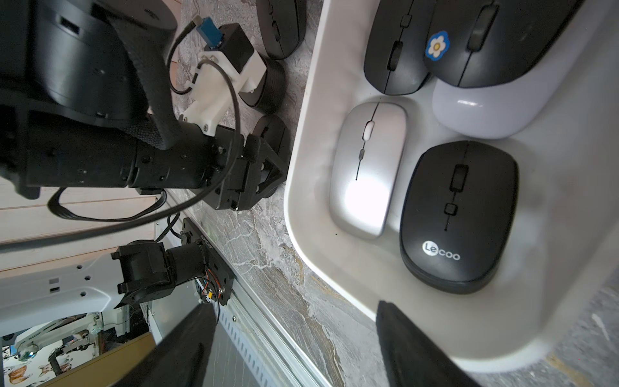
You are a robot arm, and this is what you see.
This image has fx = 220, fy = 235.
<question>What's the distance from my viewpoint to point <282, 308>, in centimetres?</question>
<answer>29.9 centimetres</answer>
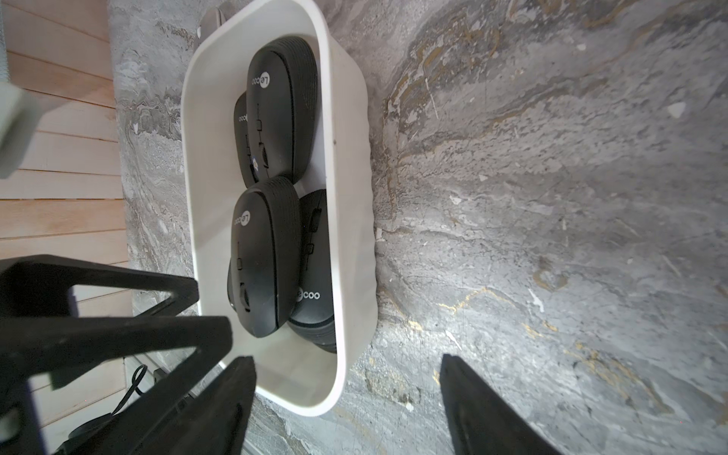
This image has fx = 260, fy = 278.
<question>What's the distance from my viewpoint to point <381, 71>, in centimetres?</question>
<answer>18.3 centimetres</answer>
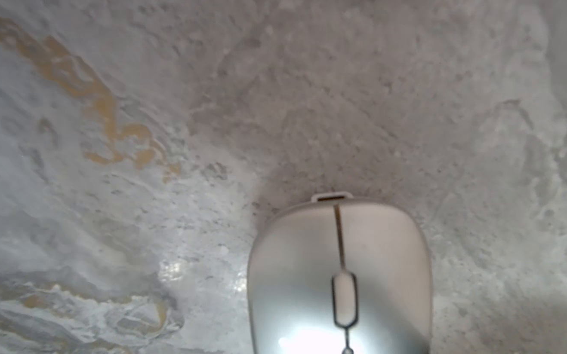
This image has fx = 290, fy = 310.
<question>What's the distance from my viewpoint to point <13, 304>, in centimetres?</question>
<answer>10.5 centimetres</answer>
